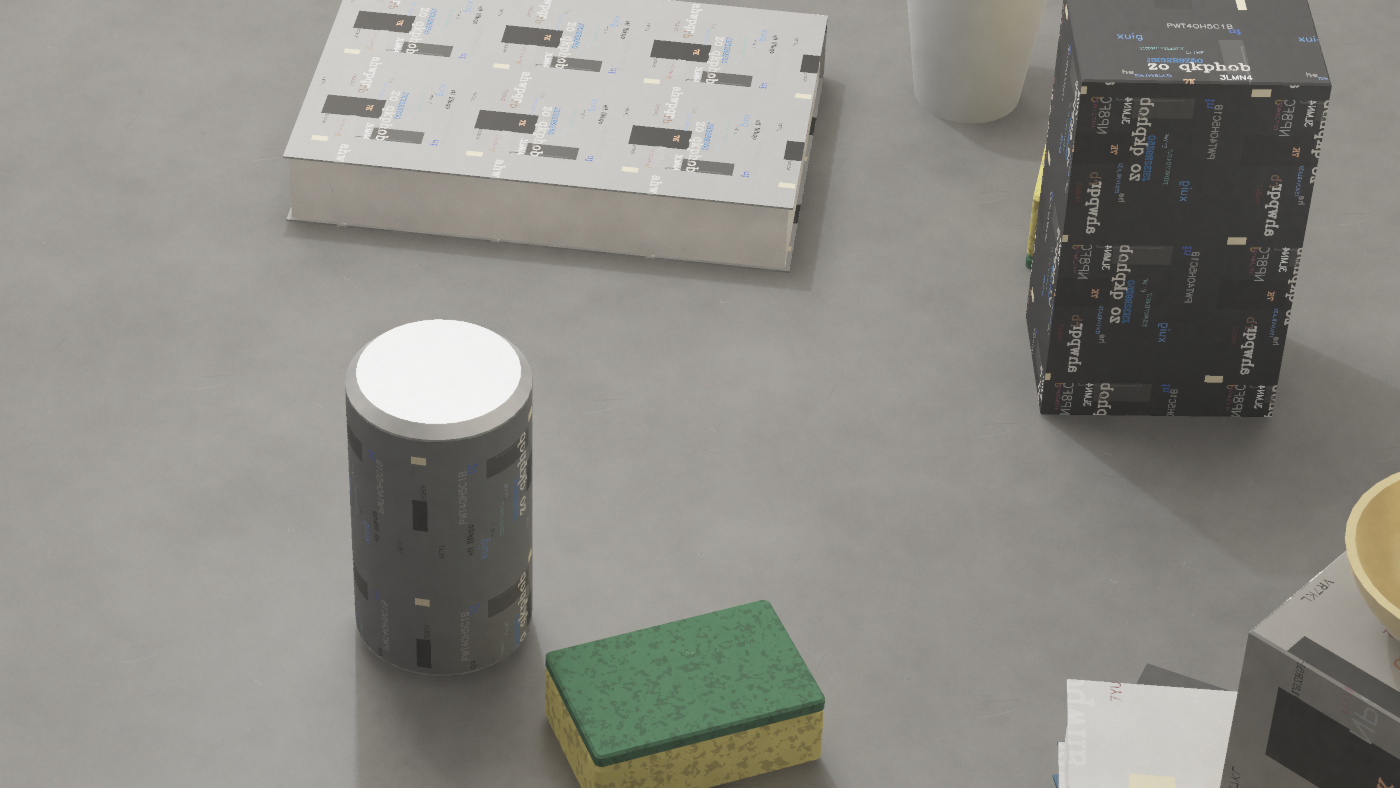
<question>Let me know the depth of the sponge at pixel (685, 702). Measure in m. Format: JSON</question>
<answer>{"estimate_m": 1.20}</answer>
<question>Am I right that pixel (416, 239) is closer to the camera than the can at pixel (441, 496), or not? Format: JSON</question>
<answer>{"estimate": false}</answer>
<question>In three-dimensional space, how far apart are the sponge at pixel (685, 702) and pixel (1233, 677)? Measure in m. Format: JSON</question>
<answer>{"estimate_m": 0.21}</answer>
<question>Depth-wise, which is further back, the book at pixel (565, 126) or pixel (1233, 677)? Format: JSON</question>
<answer>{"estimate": "book at pixel (565, 126)"}</answer>
<question>Say the depth of the box at pixel (1174, 205). Measure in m. Format: JSON</question>
<answer>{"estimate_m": 1.31}</answer>
<question>Give me the range from the camera to pixel (1097, 305). Measure in m. Format: JSON</question>
<answer>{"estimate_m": 1.35}</answer>
